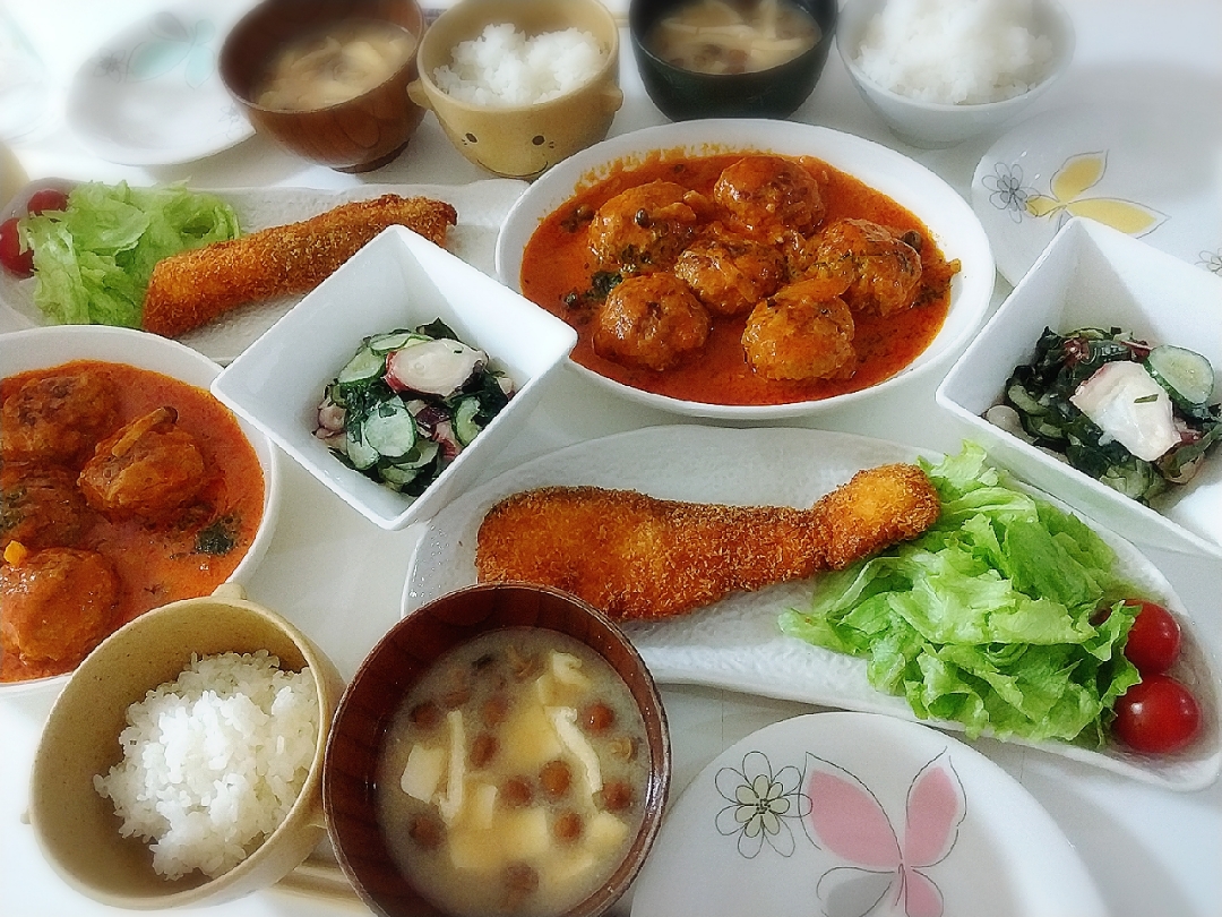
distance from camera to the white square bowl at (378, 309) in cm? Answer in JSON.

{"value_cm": 54.9}

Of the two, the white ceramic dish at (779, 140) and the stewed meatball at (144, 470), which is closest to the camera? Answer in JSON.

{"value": "stewed meatball"}

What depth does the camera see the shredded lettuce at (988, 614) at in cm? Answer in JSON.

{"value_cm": 45.4}

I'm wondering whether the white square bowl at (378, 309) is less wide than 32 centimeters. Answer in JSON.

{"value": true}

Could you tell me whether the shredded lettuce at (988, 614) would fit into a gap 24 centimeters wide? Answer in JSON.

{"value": true}

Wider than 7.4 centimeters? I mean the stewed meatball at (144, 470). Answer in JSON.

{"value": false}

